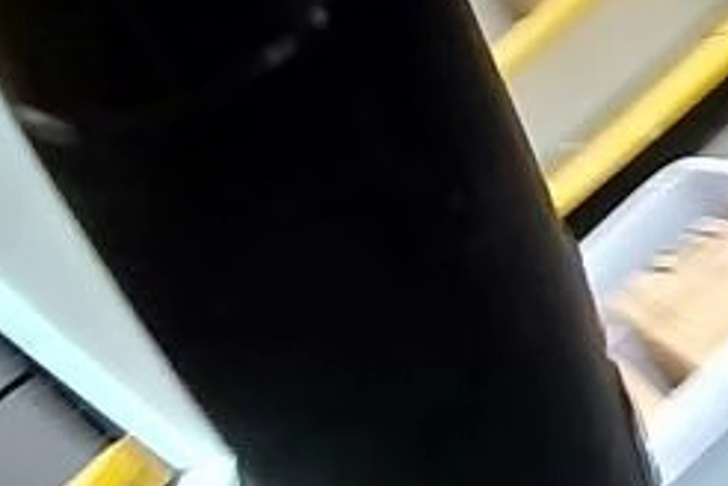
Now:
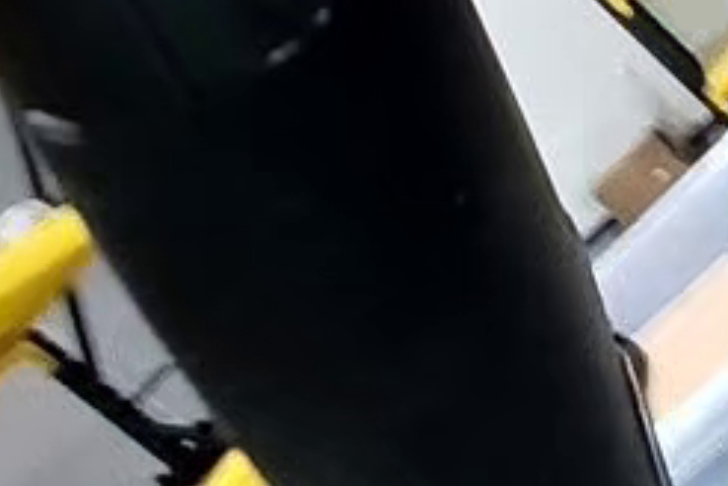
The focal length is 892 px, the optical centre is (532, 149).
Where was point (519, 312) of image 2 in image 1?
on the gripper
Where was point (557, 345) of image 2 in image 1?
on the gripper
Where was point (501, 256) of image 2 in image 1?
on the gripper
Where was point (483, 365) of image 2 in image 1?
on the gripper
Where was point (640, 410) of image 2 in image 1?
on the gripper
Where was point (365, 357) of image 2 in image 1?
on the gripper
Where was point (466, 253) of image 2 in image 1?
on the gripper
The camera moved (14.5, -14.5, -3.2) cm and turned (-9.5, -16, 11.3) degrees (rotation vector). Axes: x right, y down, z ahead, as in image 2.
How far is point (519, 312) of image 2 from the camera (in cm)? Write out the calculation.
In image 1: it moves with the camera, so can't triangulate
Estimated depth ~ 6.6 cm
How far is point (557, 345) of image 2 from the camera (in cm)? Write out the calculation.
In image 1: it moves with the camera, so can't triangulate
Estimated depth ~ 7.0 cm
